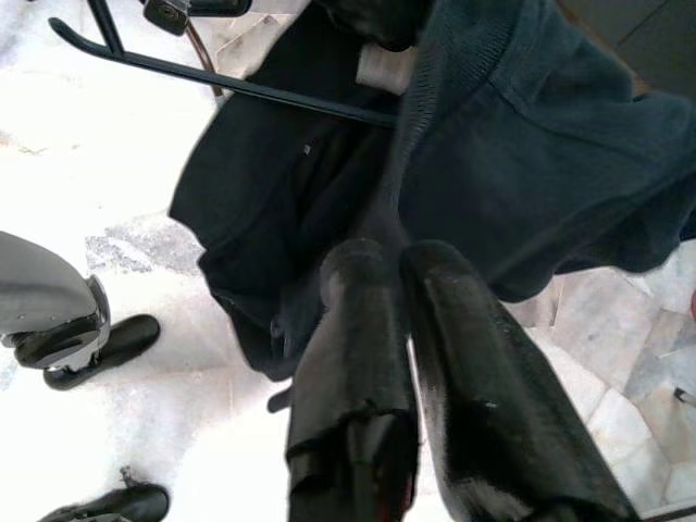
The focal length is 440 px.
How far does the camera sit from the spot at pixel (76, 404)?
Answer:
690 millimetres
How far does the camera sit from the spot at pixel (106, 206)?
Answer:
814 millimetres
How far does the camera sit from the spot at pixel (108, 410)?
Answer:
697 millimetres
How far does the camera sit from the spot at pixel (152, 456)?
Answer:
701 millimetres
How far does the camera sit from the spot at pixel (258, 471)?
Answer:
741 millimetres
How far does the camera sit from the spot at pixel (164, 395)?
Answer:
724 millimetres
